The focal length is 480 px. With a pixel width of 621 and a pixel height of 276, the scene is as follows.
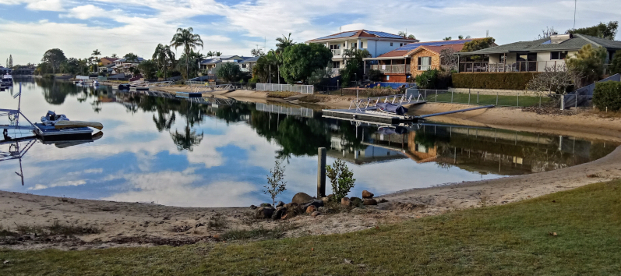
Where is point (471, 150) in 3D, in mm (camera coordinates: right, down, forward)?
(9980, 796, 30398)

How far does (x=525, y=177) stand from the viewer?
68.2ft

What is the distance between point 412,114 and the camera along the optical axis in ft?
174

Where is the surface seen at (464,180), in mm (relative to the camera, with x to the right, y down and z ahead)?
(6766, 1861, 21453)

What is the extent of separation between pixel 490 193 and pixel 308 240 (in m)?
9.00

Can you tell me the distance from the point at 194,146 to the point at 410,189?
17.5 m

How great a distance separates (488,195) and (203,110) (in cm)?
5178

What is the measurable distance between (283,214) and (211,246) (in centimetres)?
450

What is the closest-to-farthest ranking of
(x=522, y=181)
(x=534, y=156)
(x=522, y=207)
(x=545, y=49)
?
(x=522, y=207), (x=522, y=181), (x=534, y=156), (x=545, y=49)

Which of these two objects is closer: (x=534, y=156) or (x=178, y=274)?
(x=178, y=274)

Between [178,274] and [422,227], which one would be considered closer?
[178,274]

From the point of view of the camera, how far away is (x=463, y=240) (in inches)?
389

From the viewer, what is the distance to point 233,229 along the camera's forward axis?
12.5 m

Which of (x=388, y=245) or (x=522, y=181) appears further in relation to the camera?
(x=522, y=181)

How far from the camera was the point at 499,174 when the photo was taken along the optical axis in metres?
22.8

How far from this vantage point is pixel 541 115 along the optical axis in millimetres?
42433

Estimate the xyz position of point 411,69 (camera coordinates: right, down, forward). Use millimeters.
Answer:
(14246, -9681, 68948)

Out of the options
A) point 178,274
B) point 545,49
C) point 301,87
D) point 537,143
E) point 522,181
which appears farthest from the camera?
point 301,87

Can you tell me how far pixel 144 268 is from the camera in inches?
324

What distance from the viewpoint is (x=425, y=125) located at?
4477cm

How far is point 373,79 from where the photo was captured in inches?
2853

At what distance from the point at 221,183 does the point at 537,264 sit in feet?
49.3

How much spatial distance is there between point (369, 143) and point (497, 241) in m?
24.7
